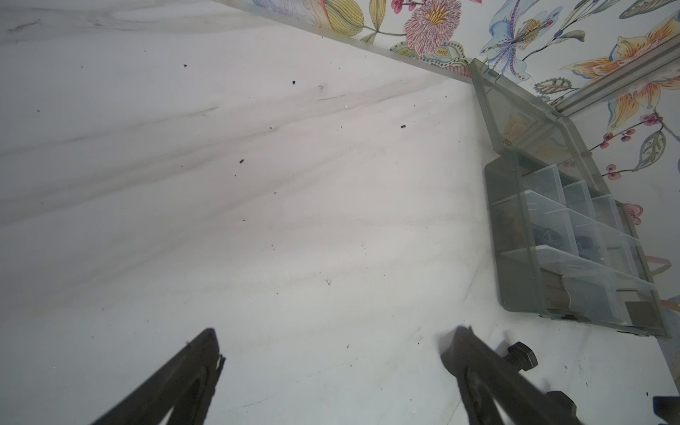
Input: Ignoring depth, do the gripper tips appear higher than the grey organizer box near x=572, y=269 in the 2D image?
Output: No.
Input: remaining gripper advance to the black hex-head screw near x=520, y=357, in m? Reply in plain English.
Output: That'd be 0.093 m.
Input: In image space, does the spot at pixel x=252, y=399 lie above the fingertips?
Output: No.
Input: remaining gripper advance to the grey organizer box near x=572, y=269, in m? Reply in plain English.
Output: That'd be 0.182 m.
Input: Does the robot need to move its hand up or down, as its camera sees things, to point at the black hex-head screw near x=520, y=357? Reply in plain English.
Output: The gripper should go down.
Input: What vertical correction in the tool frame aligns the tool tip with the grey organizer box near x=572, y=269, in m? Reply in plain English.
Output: Shift 0.122 m down.
